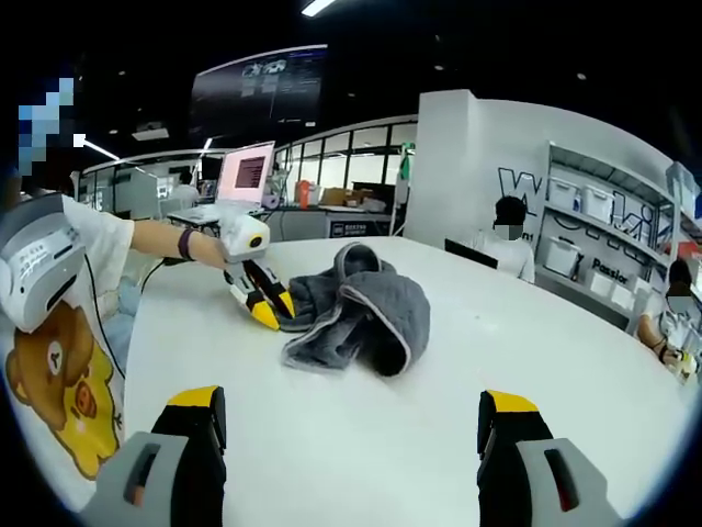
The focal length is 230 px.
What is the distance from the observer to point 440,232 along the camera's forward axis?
8.246ft

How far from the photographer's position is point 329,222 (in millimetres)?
2323

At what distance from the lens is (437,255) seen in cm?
96.6

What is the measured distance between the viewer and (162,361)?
0.738ft

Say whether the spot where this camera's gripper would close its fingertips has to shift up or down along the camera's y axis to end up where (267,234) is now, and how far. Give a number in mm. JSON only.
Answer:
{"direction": "up", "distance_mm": 135}

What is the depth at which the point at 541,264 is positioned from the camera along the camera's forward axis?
1.521m

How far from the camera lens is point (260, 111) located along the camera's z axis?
592mm

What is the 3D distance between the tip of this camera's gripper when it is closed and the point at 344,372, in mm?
166

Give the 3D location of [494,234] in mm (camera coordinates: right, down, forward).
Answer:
(1017, -342, 1419)

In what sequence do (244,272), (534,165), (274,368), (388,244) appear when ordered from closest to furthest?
1. (274,368)
2. (244,272)
3. (388,244)
4. (534,165)

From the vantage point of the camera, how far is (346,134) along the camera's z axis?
14.047ft

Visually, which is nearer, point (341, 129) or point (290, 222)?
point (290, 222)

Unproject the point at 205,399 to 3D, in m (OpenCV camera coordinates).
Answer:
(-0.066, 0.052, 0.078)

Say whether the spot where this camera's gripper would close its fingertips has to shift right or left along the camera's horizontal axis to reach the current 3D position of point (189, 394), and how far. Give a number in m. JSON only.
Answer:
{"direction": "left", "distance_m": 0.087}

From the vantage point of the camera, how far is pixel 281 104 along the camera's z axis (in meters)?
0.580

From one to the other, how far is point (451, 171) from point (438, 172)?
0.573 feet

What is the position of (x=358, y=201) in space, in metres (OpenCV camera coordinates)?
(0.072, -1.103, 3.041)

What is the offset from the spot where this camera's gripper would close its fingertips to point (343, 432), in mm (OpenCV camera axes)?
(-20, 95, 69)

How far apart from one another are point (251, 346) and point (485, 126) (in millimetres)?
3008

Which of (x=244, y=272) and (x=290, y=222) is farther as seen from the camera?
(x=290, y=222)

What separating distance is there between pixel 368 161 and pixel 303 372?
4439 millimetres

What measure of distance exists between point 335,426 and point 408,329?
5.34 inches

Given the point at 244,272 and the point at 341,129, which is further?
the point at 341,129

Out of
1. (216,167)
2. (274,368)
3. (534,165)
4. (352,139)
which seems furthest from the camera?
(352,139)

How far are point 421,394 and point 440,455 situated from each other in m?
0.088

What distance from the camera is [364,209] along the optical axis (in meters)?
2.807

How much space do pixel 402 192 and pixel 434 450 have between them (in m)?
2.672
